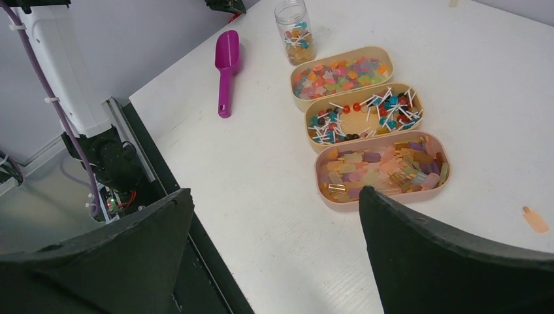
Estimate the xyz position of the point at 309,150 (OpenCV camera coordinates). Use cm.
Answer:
(5.9, -1.7, 51.3)

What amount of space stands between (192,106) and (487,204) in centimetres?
58.8

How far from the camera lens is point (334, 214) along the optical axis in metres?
0.444

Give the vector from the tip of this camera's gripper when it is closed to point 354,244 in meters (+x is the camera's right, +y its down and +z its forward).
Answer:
(0.114, 0.108, 0.264)

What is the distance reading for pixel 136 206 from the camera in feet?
1.836

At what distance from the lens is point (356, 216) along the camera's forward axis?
0.432 m

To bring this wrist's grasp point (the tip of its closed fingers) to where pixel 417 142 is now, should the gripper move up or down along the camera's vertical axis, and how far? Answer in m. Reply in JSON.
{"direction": "up", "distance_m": 0.044}

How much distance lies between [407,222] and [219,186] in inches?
18.09

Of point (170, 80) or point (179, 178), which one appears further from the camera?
point (170, 80)

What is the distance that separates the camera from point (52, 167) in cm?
70.9

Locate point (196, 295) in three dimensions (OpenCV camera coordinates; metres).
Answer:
(-0.130, 0.216, 0.447)

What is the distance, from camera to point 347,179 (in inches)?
17.64

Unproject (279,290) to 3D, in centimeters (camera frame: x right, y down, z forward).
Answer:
(0.2, 19.2, 41.1)

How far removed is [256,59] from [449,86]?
41.2cm

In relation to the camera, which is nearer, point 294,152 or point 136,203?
point 294,152

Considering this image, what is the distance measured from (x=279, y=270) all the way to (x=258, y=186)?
14.8cm

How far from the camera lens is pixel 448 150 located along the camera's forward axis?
44.3 cm

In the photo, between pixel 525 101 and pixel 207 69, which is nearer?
pixel 525 101

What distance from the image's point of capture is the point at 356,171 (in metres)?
0.454

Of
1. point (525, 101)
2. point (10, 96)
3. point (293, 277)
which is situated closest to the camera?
point (293, 277)

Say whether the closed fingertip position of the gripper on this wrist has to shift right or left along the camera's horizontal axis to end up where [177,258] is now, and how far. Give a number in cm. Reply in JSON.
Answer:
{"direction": "left", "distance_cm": 4.3}

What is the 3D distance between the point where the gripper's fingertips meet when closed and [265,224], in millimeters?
330

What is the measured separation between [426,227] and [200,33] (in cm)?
86.0

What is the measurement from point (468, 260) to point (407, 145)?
1.321ft

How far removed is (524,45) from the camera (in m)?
0.496

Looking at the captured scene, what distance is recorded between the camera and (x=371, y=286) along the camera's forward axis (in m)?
0.382

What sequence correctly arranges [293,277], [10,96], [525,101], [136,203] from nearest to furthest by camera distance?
1. [293,277]
2. [525,101]
3. [136,203]
4. [10,96]
